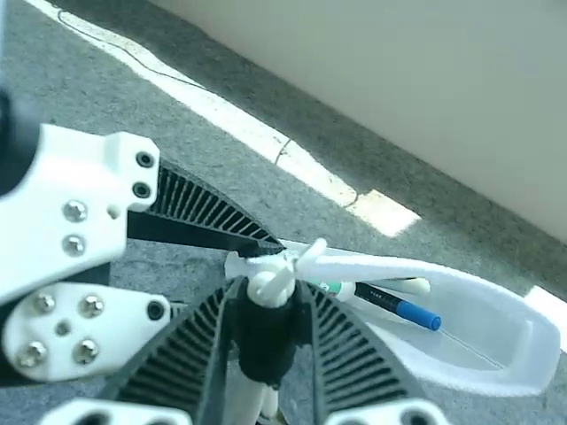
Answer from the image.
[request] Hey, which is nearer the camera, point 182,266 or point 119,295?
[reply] point 119,295
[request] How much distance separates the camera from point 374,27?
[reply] 44.2 centimetres
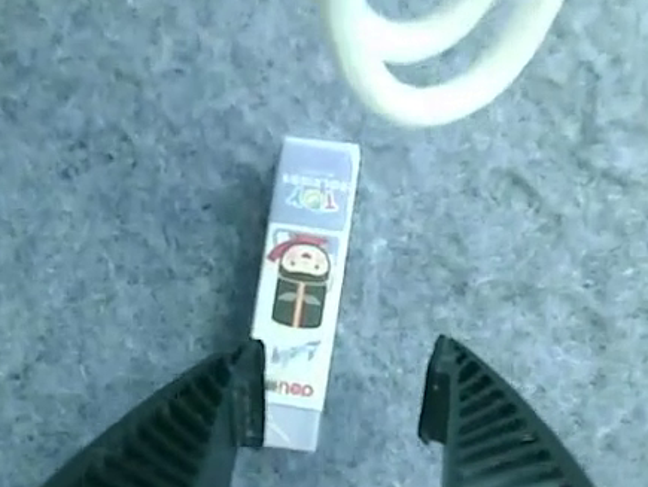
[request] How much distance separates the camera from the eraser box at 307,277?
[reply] 13.0 centimetres
